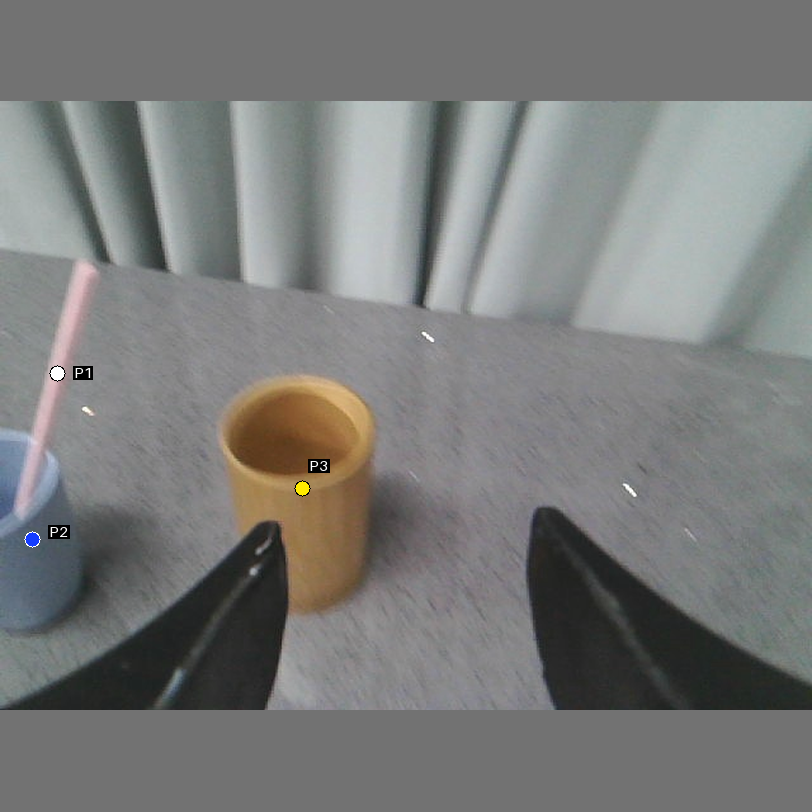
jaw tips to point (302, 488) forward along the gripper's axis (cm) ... 16.4
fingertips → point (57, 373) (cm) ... 25.6
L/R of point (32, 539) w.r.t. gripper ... left
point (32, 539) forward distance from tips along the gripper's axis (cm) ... 16.8
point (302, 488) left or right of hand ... left
